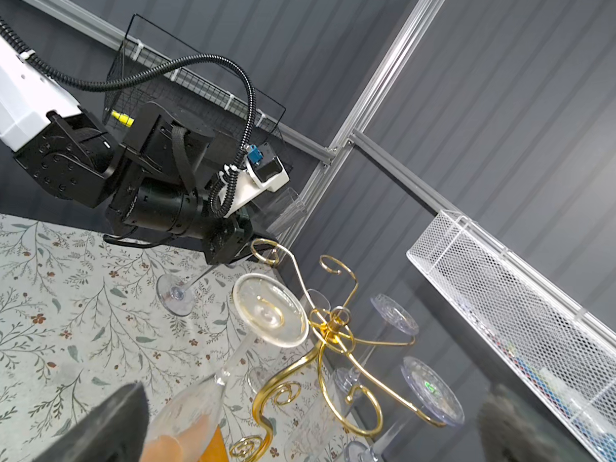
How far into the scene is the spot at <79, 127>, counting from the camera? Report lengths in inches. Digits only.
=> 13.9
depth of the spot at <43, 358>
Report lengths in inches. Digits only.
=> 19.9
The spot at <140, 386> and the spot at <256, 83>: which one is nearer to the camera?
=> spot at <140, 386>
